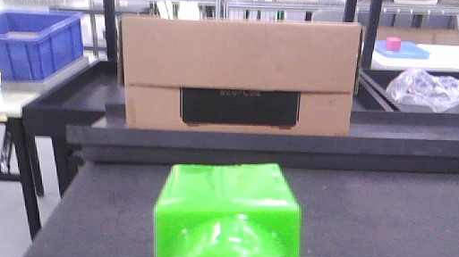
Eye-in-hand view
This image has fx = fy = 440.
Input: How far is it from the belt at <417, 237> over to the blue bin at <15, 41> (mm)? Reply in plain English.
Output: In the real scene, the belt at <417, 237> and the blue bin at <15, 41> are separated by 1245 millimetres, point to point.
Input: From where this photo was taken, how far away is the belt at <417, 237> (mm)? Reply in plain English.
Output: From the lens, the belt at <417, 237> is about 719 millimetres away.
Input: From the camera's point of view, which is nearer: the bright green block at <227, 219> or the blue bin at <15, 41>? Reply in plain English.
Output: Between the bright green block at <227, 219> and the blue bin at <15, 41>, the one more in the foreground is the bright green block.
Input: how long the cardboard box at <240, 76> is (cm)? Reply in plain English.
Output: The overall length of the cardboard box at <240, 76> works out to 45.1 centimetres.
